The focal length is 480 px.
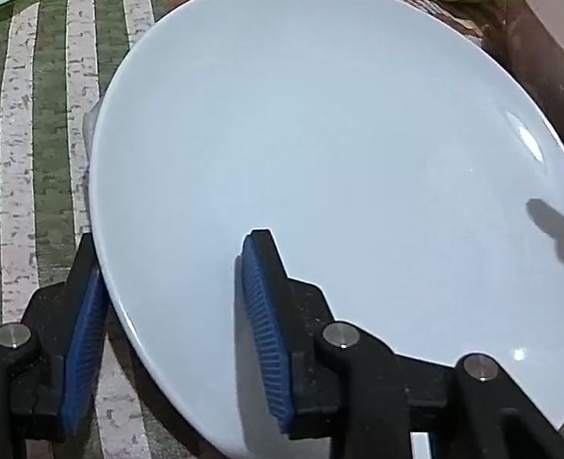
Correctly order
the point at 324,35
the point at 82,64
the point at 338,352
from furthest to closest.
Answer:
the point at 324,35 > the point at 82,64 > the point at 338,352

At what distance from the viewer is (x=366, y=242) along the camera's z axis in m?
0.153

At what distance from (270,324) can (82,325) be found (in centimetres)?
3.6

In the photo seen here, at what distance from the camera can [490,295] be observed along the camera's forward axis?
0.525ft

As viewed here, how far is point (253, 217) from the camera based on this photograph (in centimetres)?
14.0

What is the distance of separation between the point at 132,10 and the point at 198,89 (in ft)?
0.197

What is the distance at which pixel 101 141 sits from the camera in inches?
4.49

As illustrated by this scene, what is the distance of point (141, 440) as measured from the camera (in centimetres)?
11.0

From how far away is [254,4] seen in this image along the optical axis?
161mm

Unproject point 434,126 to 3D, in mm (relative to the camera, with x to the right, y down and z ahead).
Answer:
(64, -39, 187)

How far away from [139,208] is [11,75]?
3.19 inches

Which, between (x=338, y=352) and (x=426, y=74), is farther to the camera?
(x=426, y=74)

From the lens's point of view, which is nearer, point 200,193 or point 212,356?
point 212,356

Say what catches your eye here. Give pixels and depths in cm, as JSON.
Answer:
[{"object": "white plate", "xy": [349, 169], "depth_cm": 16.3}]

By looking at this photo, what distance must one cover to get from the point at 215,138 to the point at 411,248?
0.248 feet

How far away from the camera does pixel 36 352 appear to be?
0.073m

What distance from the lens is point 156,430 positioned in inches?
4.42

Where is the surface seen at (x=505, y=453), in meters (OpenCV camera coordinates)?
(0.036, 0.036, 0.062)
